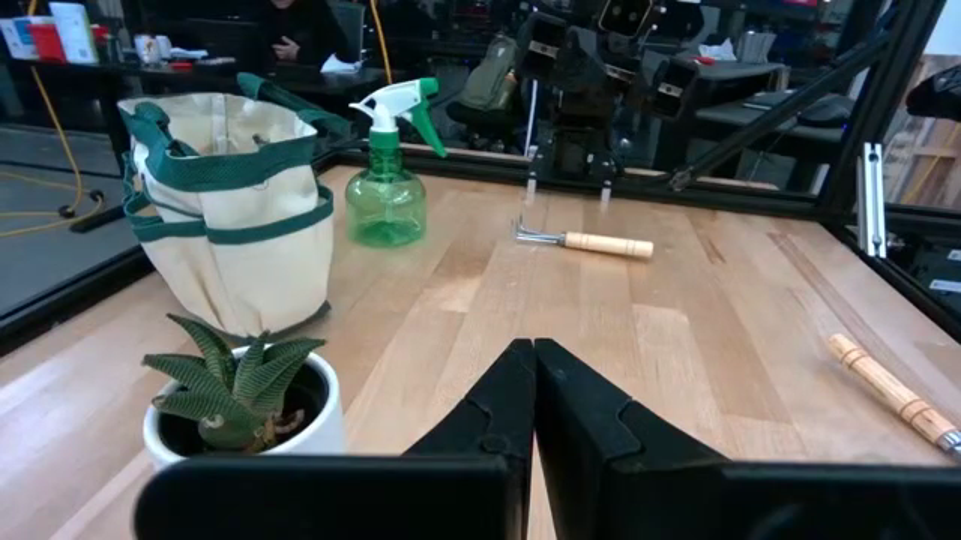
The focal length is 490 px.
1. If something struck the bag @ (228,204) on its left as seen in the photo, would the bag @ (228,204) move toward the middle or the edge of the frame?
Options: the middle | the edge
the middle
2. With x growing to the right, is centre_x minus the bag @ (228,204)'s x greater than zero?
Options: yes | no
yes
